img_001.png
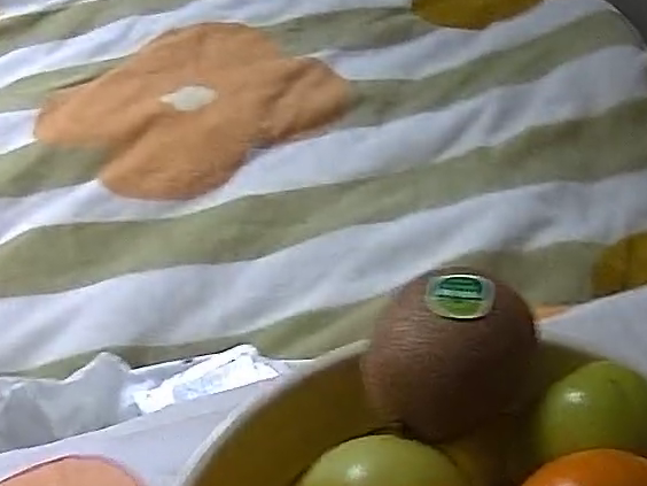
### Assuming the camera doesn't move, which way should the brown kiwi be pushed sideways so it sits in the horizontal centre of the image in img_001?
left

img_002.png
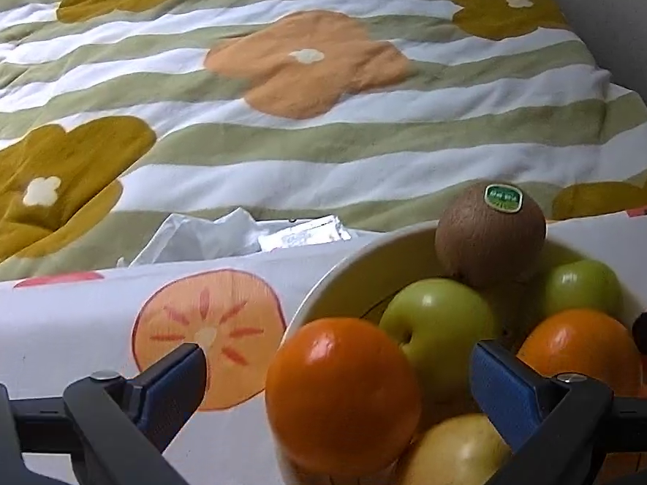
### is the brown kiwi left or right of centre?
right

